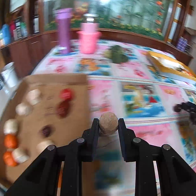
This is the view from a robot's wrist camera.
1. Width across the round brown fruit at <108, 125>, please.
About 0.9 in.
2. please estimate depth for the round brown fruit at <108, 125>
About 4.2 in.
3. Give me the depth of the brown cardboard box at <34, 114>.
About 7.1 in.
